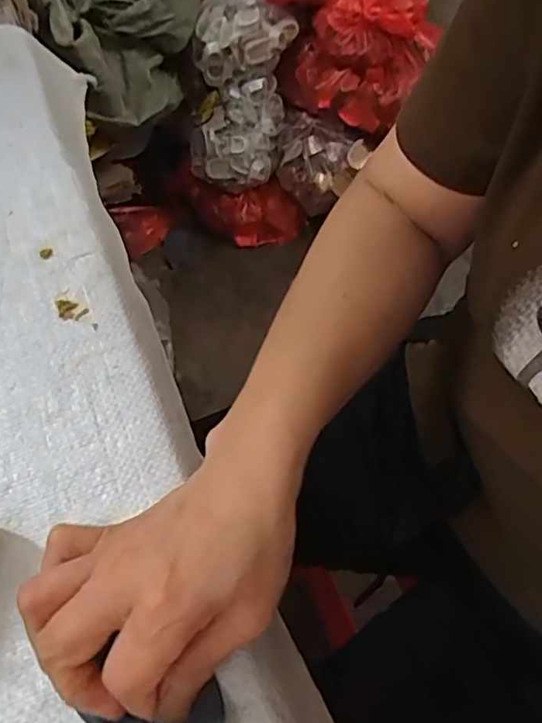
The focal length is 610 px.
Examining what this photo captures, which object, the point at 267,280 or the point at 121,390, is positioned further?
the point at 267,280

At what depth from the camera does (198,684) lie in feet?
0.83

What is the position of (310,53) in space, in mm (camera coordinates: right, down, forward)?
(76, -604, 1205)

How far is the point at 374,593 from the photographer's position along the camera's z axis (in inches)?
19.47

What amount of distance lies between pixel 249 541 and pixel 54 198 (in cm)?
30.1

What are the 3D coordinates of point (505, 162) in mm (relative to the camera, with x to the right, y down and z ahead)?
(106, -90, 282)

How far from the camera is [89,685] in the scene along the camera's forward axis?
9.78 inches

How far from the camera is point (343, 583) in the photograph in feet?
1.66

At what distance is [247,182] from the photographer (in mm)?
1278

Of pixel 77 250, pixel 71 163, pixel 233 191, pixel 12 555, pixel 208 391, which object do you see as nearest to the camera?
pixel 12 555

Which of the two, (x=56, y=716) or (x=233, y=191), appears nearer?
(x=56, y=716)

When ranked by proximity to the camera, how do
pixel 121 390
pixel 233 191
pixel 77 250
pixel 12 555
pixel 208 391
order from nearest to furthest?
pixel 12 555, pixel 121 390, pixel 77 250, pixel 208 391, pixel 233 191

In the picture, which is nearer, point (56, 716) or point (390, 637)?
point (56, 716)

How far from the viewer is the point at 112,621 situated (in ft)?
0.80

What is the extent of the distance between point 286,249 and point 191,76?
426mm

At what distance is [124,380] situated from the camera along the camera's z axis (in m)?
0.35

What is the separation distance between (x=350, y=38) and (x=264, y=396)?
1046 millimetres

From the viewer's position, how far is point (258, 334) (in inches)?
48.57

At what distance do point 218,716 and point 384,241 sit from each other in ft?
0.79

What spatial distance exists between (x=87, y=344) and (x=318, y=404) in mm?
153

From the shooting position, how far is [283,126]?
1.25m

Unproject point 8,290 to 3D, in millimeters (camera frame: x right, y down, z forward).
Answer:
(-170, -46, 386)

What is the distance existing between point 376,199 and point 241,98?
0.98m
